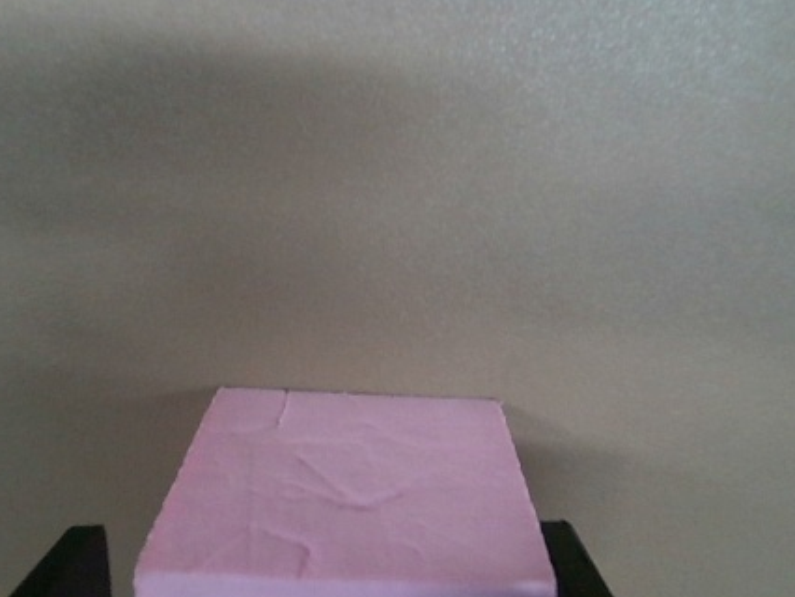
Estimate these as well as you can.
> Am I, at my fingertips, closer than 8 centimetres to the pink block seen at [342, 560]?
yes
